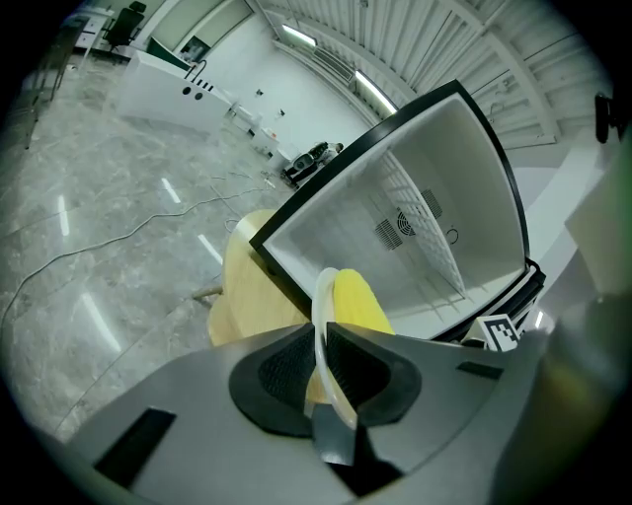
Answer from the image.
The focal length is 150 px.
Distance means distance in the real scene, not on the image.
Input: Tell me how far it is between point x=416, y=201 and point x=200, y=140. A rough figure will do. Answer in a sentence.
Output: Point x=200, y=140 lies at a distance from point x=416, y=201 of about 251 centimeters.
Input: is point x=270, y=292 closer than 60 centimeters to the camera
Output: yes
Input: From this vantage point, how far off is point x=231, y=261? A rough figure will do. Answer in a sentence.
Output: Relative to the camera, point x=231, y=261 sits at a depth of 23 centimeters.
